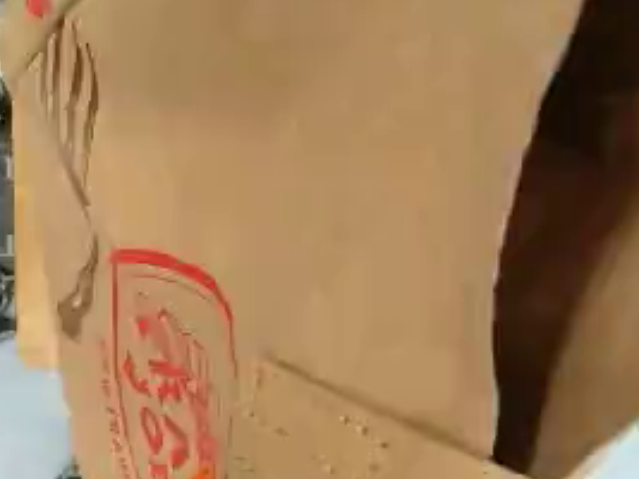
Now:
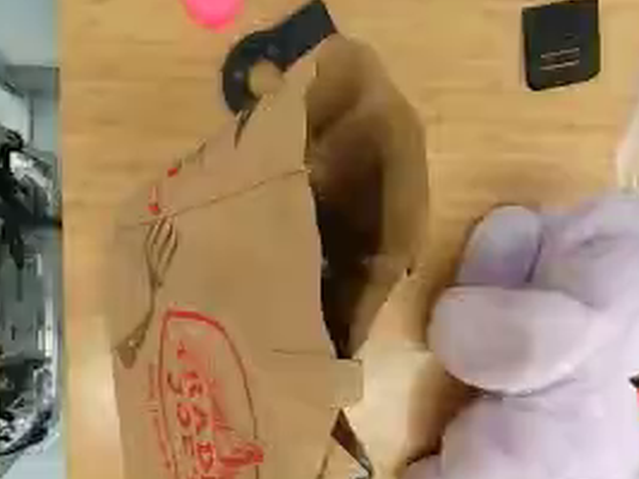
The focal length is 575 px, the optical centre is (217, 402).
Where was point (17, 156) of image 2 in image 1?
out of view
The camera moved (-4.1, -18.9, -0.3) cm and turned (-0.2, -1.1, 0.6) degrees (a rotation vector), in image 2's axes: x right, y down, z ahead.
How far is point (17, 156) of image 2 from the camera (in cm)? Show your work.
In image 1: out of view, so can't triangulate
Estimated depth: about 97.6 cm
